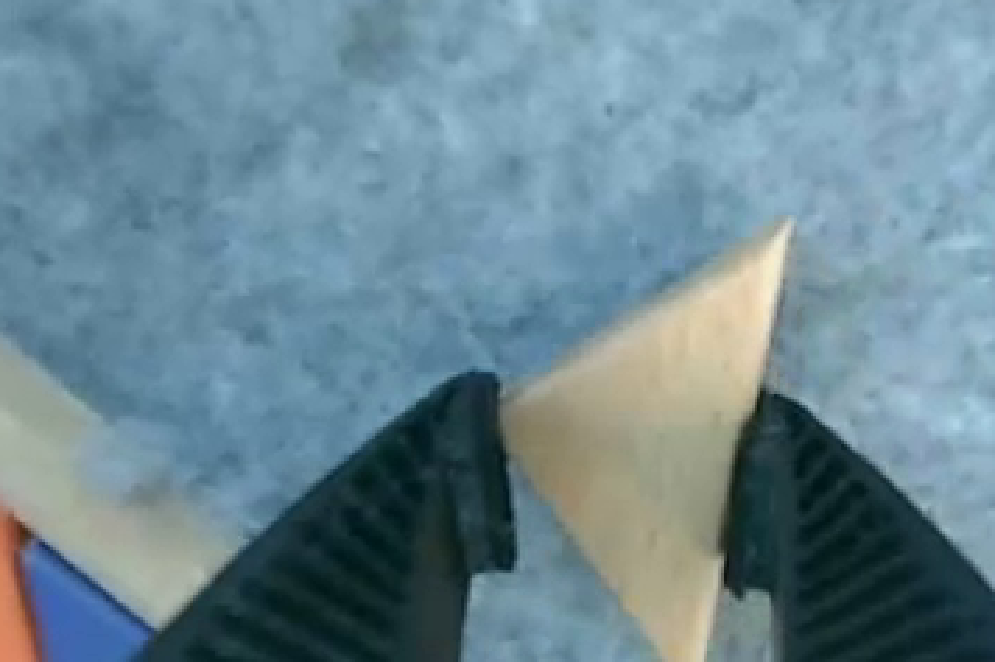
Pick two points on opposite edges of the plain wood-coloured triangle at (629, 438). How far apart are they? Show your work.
Physical size ~ 2.2 cm
Opposite edges: (502, 412), (732, 459)
Apparent size = sqrt((732 - 502)**2 + (459 - 412)**2) = 235 px
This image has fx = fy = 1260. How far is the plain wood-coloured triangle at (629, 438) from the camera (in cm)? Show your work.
Depth = focal length * physical size / apparent size = 1260 * 2.2 / 235 = 11.8 cm
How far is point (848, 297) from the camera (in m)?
0.123
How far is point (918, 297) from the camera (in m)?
0.123
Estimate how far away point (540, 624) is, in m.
0.138
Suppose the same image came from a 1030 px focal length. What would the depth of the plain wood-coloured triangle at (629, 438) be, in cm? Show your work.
Depth = focal length * physical size / apparent size = 1030 * 2.2 / 235 = 9.6 cm
